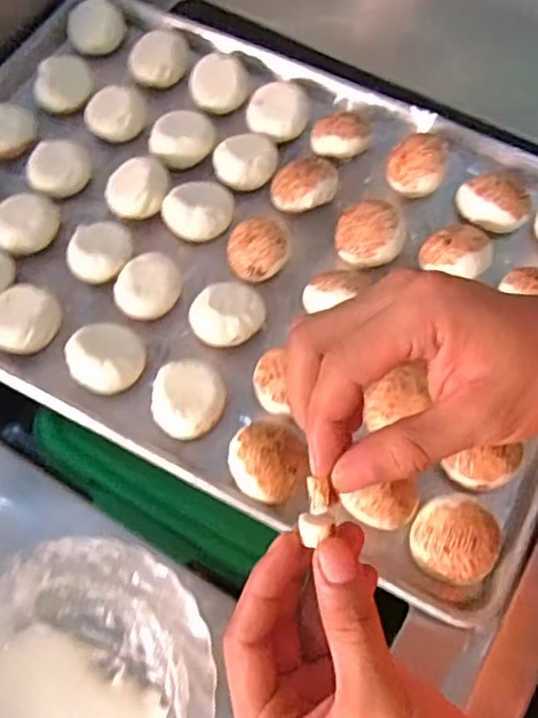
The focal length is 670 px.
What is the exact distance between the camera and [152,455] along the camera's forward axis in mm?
497

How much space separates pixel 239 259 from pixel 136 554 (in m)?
0.247

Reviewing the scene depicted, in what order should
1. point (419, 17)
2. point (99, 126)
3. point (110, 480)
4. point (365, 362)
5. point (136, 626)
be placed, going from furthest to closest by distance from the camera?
point (419, 17), point (99, 126), point (110, 480), point (136, 626), point (365, 362)

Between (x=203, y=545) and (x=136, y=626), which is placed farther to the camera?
(x=203, y=545)

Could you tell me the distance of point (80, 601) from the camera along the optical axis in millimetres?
474

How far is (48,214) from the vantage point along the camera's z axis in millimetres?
592

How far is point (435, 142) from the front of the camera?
0.586 m

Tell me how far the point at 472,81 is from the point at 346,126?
0.329 meters

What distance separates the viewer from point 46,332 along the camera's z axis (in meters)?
0.534

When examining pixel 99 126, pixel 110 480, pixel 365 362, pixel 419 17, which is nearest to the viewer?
pixel 365 362

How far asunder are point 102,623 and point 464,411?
1.108 feet

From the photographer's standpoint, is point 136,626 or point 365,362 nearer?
point 365,362

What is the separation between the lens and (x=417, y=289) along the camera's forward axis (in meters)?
0.240

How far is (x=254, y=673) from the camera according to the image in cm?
26.0

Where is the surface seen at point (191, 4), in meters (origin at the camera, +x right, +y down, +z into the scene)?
(-0.086, -0.394, 0.751)

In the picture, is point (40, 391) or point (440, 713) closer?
point (440, 713)

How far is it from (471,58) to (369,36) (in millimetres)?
129

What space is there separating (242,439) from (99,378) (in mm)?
123

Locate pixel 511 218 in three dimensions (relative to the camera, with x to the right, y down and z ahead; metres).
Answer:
(0.209, -0.121, 0.580)

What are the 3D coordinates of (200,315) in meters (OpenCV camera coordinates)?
(-0.054, -0.035, 0.539)

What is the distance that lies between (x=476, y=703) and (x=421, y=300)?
339 millimetres

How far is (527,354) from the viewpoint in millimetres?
249

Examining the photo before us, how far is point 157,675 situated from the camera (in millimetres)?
453
